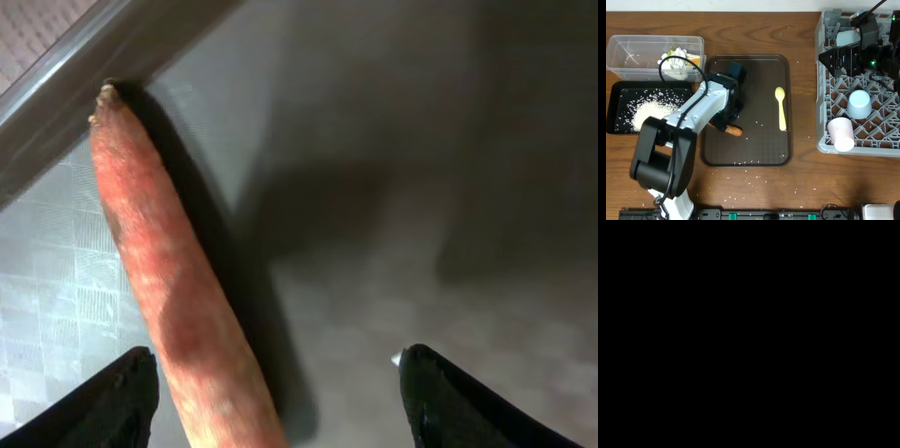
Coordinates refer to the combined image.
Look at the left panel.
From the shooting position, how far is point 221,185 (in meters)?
0.106

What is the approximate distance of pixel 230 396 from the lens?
0.106m

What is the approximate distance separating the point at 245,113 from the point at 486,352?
101 mm

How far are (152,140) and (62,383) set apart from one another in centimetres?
9.2

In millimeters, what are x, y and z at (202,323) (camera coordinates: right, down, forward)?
(-24, 25, 100)

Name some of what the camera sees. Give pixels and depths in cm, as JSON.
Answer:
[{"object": "carrot", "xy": [166, 274], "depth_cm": 9.5}]

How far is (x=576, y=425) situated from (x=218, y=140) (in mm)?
147

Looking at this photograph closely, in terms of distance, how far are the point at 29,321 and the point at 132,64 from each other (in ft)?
0.287

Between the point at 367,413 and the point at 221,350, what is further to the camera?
the point at 367,413

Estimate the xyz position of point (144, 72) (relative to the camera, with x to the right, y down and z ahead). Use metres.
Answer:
(-0.037, -0.037, 0.094)

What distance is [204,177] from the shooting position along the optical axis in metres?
0.105

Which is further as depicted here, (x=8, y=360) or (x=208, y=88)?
(x=8, y=360)

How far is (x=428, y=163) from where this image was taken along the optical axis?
104 mm

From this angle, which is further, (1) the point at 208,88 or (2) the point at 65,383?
(2) the point at 65,383

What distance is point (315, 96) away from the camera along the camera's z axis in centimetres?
9.8

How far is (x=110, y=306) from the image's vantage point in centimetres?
12.0

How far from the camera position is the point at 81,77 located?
0.093 m

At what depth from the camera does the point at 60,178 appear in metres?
0.104
